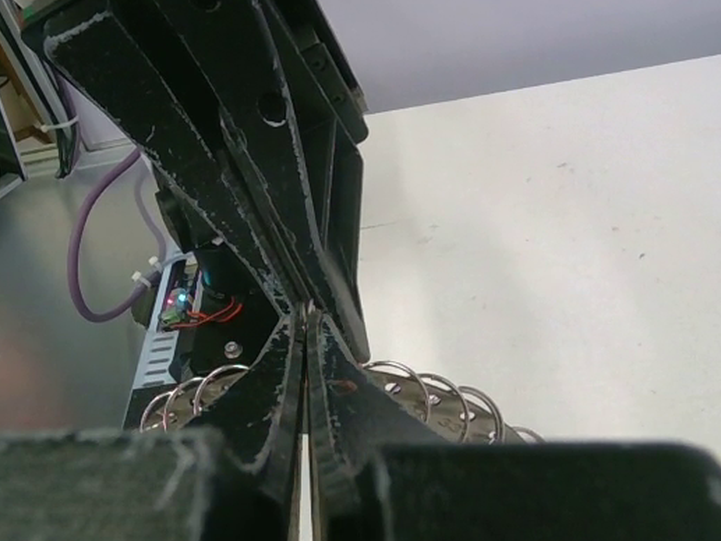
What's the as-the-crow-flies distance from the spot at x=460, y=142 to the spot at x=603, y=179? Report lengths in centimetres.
Roughly 14.5 centimetres.
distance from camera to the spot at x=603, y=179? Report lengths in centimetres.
About 55.4 centimetres from the camera.
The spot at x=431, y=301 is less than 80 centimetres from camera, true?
Yes
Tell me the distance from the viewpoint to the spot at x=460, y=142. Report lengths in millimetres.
629 millimetres.
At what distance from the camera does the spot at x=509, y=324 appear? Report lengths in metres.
Approximately 0.447 metres.
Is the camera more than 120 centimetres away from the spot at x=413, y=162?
No
